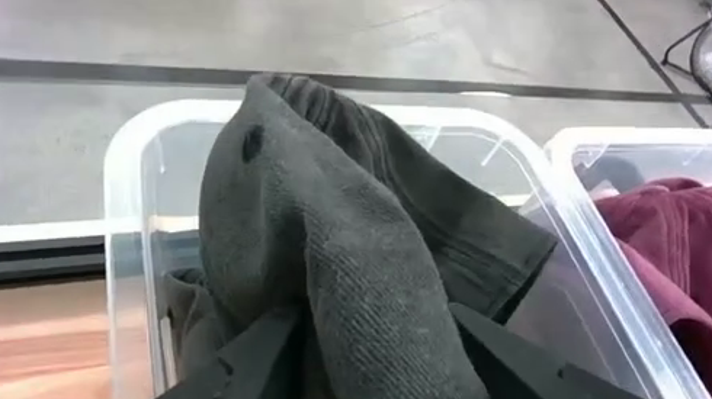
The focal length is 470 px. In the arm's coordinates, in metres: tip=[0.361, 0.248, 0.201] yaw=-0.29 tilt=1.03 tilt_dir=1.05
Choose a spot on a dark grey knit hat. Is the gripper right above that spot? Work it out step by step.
Dark grey knit hat: at (333, 222)
Where the gripper would land: (380, 321)
Error right in the image ≈ -0.021 m
Error up in the image ≈ 0.005 m
Image right, in the arm's axes = (cos(yaw), sin(yaw)) = (cos(-0.29), sin(-0.29)) = (0.958, -0.286)
Image up, in the arm's axes = (-sin(yaw), cos(yaw)) = (0.286, 0.958)
Move = error right × image right + error up × image up = -0.021 × (0.958, -0.286) + 0.005 × (0.286, 0.958) = (-0.019, 0.011) m
Goal = tip + move = (0.361, 0.248) + (-0.019, 0.011) = (0.342, 0.259) m
Length of the move = √((-0.019)² + 0.011²) = 0.022 m
Lined up (within 0.02 m)? 0.022 ≥ 0.02, so no
